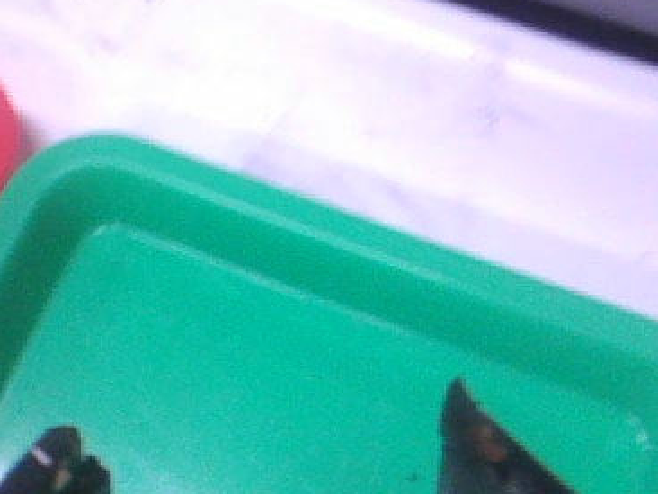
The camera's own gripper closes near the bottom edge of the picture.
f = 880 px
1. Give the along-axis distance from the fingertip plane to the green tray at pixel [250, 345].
0.18 metres
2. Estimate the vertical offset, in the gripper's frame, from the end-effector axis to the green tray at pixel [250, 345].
down: 0.07 metres
